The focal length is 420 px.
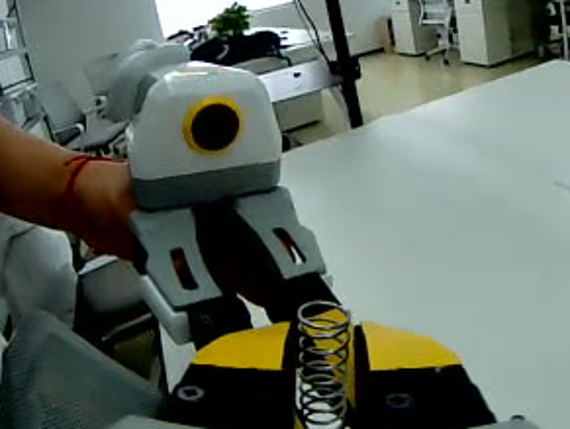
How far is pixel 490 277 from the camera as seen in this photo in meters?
0.414

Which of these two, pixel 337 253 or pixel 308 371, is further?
pixel 337 253

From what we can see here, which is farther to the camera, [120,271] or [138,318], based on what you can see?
[138,318]

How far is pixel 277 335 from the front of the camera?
0.353 feet

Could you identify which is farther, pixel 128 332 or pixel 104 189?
pixel 128 332

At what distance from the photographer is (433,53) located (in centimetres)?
438.3

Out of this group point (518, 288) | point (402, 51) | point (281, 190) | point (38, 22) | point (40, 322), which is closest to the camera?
point (281, 190)

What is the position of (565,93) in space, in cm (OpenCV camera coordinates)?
(65.2, -25.8, 77.3)

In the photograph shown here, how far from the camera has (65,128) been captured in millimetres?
2860

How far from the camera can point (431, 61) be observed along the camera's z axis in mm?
4185

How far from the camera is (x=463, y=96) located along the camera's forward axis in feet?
2.947

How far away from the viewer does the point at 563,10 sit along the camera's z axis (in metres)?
2.827

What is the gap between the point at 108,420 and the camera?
1.021 feet

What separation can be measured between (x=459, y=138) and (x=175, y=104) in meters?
0.671

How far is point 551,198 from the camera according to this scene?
48.7 centimetres

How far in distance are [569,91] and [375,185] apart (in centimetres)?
58.0

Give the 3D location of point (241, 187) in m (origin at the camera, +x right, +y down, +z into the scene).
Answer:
(-0.022, -0.014, 0.210)

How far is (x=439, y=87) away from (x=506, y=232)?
328.3cm

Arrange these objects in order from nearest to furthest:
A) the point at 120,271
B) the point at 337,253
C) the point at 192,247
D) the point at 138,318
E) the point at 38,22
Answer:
the point at 192,247 → the point at 337,253 → the point at 120,271 → the point at 138,318 → the point at 38,22

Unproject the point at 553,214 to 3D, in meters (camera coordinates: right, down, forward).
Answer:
(0.347, 0.014, 0.460)

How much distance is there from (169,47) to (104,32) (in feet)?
14.948

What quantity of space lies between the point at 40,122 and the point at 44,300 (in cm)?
253.5

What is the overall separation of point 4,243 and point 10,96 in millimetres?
2119
